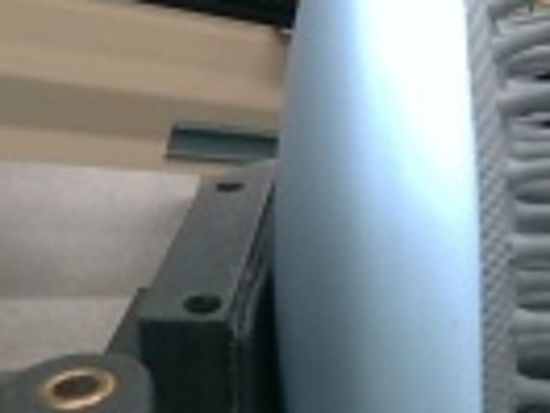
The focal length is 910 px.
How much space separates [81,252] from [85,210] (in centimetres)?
18.2

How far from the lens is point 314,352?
3.06 inches

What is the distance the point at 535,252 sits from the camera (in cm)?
8.4

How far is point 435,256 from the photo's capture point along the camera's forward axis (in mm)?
72

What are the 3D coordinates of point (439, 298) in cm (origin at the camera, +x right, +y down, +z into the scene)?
(1.3, 0.7, 7.2)

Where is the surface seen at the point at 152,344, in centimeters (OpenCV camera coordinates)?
(-1.0, 1.2, 8.1)

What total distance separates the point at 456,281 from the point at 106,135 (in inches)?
54.59

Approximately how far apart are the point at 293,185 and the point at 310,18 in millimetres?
16

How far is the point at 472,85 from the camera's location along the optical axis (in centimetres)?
8.0

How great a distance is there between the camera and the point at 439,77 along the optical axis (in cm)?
7.7

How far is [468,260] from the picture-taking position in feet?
0.24

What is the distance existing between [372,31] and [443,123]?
0.01 meters

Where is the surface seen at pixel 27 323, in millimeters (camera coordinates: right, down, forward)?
(-415, 197, 1593)

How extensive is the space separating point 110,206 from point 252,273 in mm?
1999

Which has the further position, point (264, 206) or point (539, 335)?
point (264, 206)

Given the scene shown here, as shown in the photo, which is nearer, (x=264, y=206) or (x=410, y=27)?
(x=410, y=27)

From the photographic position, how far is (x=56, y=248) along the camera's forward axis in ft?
6.03

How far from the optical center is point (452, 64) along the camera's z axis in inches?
3.06

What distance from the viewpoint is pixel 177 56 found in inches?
54.89
